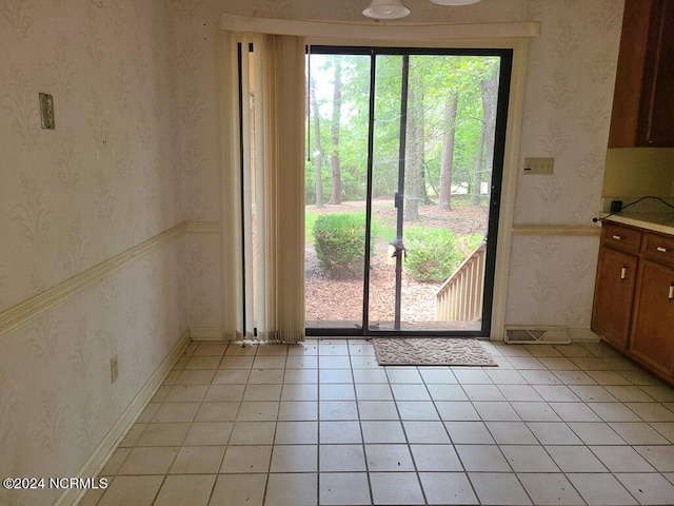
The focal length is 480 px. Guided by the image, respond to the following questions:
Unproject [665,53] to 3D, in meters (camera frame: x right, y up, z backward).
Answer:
(1.94, 1.18, -2.84)

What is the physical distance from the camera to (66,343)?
5.60ft

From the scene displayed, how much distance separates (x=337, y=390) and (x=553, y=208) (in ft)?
6.37

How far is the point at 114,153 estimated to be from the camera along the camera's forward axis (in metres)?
2.10

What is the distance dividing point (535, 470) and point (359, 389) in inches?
38.8

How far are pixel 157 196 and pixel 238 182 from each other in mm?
608

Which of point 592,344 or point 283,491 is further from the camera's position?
point 592,344

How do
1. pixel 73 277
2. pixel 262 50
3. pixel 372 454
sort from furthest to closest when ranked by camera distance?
pixel 262 50 > pixel 372 454 > pixel 73 277

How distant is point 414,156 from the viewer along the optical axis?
3.27m

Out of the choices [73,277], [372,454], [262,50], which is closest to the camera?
[73,277]

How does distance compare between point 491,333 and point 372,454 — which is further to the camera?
point 491,333

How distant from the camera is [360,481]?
193cm

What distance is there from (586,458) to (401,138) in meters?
2.12

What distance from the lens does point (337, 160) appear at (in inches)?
128

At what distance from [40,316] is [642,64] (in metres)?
3.40

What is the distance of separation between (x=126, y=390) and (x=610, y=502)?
2.11 metres

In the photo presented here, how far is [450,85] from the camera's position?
10.5 ft

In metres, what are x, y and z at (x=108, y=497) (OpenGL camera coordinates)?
(-0.86, -0.92, -1.81)

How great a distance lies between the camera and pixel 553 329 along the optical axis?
3.44 metres

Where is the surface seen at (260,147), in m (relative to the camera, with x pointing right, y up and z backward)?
(-0.49, 0.68, -3.09)

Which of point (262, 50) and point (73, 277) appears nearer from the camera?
point (73, 277)

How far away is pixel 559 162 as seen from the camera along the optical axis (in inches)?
128

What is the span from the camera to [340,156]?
3244 mm
